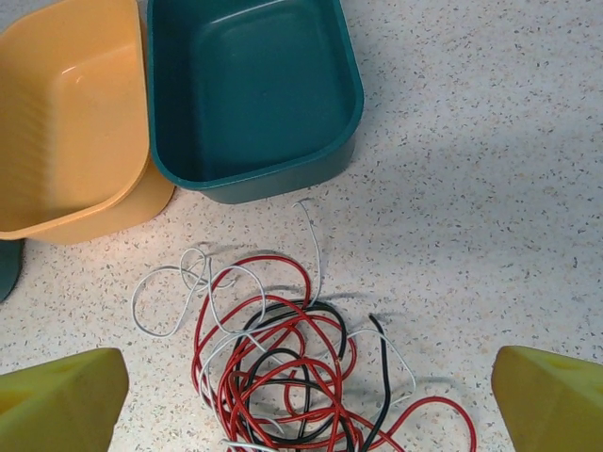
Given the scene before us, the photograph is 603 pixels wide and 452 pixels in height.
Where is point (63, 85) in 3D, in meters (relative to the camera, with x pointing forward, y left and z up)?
(0.406, 0.266, 0.161)

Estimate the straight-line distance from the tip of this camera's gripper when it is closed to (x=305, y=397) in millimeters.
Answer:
183

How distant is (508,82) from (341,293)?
0.226 metres

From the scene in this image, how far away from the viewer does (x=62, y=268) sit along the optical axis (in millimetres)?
340

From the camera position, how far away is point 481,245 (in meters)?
0.271

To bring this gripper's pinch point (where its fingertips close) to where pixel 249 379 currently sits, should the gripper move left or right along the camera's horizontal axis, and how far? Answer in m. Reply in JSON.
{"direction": "left", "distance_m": 0.039}

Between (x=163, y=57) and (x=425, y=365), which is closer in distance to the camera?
(x=425, y=365)

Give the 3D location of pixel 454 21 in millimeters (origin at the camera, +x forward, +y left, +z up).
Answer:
(338, -140, 193)

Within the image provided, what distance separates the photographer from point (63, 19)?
370mm

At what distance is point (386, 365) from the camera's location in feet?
0.841

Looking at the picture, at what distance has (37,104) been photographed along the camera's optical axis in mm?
389

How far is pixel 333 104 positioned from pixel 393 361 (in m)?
0.219

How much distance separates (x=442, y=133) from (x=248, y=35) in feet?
0.732

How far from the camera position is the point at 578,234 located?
0.851ft

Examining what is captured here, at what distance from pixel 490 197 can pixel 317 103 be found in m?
0.167

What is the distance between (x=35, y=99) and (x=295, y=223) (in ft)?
1.050

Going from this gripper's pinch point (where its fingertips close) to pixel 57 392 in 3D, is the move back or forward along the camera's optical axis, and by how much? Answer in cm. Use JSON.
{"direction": "back", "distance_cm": 2.3}

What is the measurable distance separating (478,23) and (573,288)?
0.244 metres

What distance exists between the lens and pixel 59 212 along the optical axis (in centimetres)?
35.6

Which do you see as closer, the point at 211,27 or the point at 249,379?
the point at 249,379

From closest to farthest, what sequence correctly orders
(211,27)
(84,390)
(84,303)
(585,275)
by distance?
(84,390) < (585,275) < (84,303) < (211,27)

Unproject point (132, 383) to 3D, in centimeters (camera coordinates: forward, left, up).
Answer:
(29.2, 13.6, -12.3)

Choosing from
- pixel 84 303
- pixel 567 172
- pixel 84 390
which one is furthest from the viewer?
pixel 84 303

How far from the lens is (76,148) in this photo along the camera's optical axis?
0.379 meters

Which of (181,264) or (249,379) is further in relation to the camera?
(181,264)

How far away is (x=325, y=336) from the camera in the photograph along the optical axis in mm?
250

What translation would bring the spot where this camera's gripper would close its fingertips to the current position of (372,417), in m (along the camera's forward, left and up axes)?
(0.157, -0.046, -0.093)
